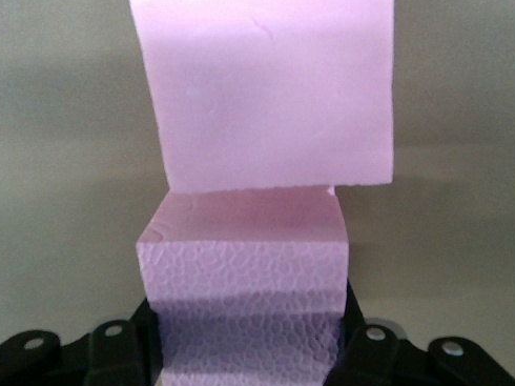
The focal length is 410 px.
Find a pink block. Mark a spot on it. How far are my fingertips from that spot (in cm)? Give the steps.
Where the fingertips would meet: at (255, 305), depth ≈ 16.4 cm
Pink block: at (264, 20), depth ≈ 8.8 cm
Ahead = object depth - fingertip depth = 8.8 - 16.4 = -7.6 cm
Right of the fingertips ≈ 0.7 cm
Down from the fingertips ≈ -9.1 cm
Total distance = √(ahead² + right² + down²) = √((-7.6)² + 0.7² + (-9.1)²) = 11.9 cm
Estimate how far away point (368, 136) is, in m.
0.097
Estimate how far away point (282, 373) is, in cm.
12.7
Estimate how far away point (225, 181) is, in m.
0.104
